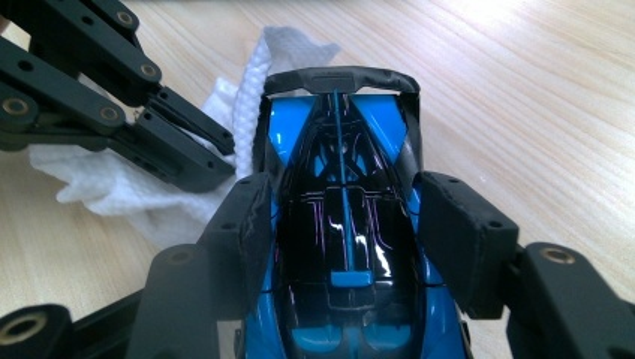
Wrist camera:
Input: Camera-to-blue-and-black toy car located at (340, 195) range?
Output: 9.2 cm
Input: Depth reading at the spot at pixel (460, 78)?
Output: 18.0 cm
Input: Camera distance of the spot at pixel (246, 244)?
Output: 6.8 cm
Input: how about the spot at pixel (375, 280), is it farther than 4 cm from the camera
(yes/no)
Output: Yes
